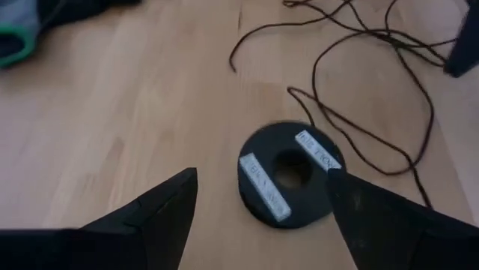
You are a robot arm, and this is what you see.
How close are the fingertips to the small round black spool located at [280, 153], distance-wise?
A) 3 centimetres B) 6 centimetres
B
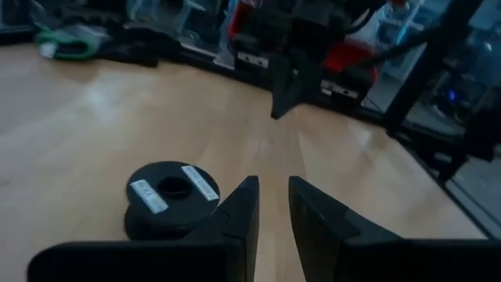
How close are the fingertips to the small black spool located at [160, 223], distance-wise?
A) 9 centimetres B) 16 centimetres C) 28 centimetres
A
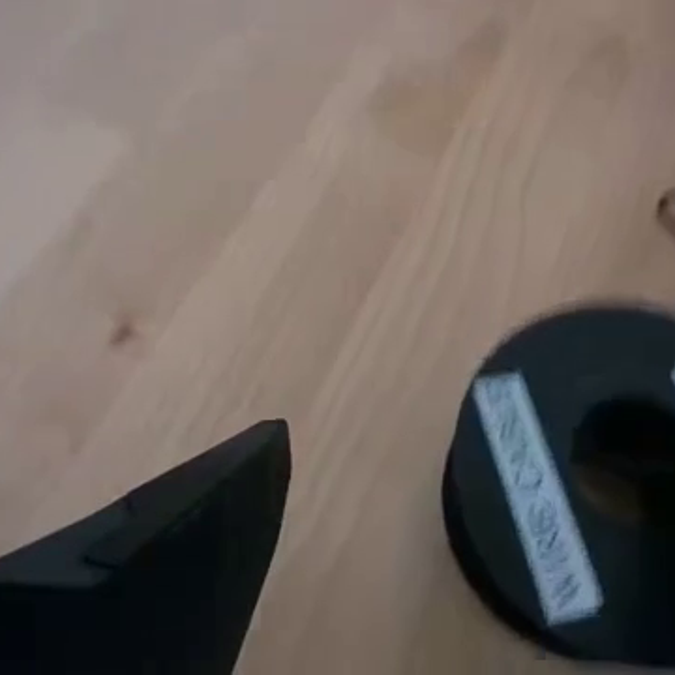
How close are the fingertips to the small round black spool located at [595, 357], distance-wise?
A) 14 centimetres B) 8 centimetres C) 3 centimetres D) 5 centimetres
C
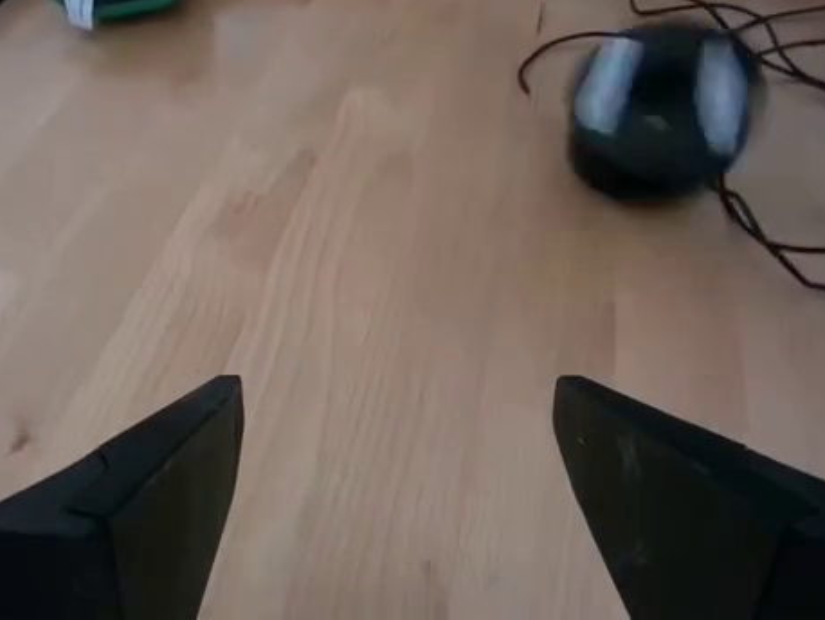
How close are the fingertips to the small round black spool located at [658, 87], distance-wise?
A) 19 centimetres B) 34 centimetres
A
